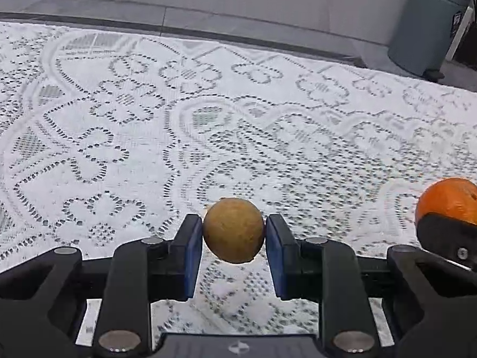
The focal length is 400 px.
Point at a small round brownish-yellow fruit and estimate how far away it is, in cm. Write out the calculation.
Pixel: (234, 229)
Edges: (233, 197), (233, 263)
Span in the image = 263 - 197 = 66 px
Actual span ≈ 2.6 cm
Depth = focal length · actual span / span in the image = 400 · 2.6 / 66 = 15.8 cm
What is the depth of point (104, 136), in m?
0.29
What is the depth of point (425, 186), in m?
0.32
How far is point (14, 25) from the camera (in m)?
0.40
